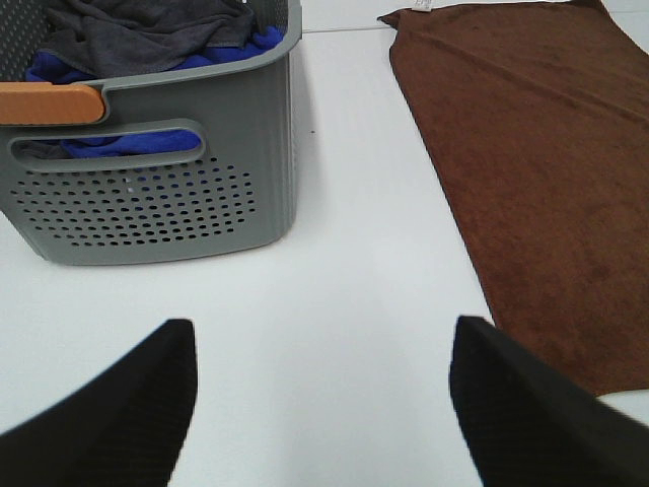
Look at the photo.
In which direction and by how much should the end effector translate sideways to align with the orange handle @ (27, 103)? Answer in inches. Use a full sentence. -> The lateral shift required before the jaws line up with the orange handle @ (27, 103) is 6.6 inches left.
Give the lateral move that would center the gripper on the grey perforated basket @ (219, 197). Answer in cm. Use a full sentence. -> The sideways correction needed to align the end effector with the grey perforated basket @ (219, 197) is 7.6 centimeters left.
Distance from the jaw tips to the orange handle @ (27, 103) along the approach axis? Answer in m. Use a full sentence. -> In the gripper's forward direction, the gap from the tips to the orange handle @ (27, 103) measures 0.199 meters.
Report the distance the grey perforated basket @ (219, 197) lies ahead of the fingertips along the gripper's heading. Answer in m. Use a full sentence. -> The forward offset of the grey perforated basket @ (219, 197) from the gripper's fingertips along the tool axis is 0.271 meters.
